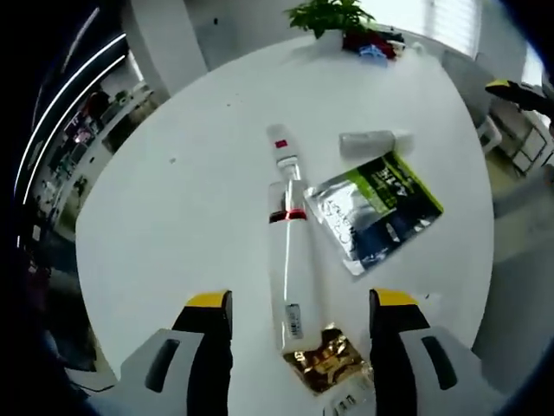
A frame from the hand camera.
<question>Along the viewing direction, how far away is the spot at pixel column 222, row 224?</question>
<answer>22.4 centimeters</answer>
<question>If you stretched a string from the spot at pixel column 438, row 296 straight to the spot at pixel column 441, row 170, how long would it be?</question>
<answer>19.5 centimeters</answer>
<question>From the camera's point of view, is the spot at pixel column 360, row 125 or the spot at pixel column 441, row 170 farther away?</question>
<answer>the spot at pixel column 360, row 125</answer>
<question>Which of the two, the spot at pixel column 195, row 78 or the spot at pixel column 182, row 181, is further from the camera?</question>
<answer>the spot at pixel column 195, row 78</answer>
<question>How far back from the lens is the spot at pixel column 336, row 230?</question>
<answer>19.9 centimeters</answer>
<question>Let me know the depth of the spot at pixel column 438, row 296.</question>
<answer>14.4 centimeters</answer>
